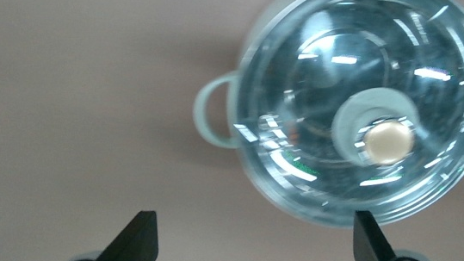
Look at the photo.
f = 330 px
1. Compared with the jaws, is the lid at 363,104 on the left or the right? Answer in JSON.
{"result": "right"}
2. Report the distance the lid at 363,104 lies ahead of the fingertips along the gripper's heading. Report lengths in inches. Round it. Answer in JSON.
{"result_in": 4}
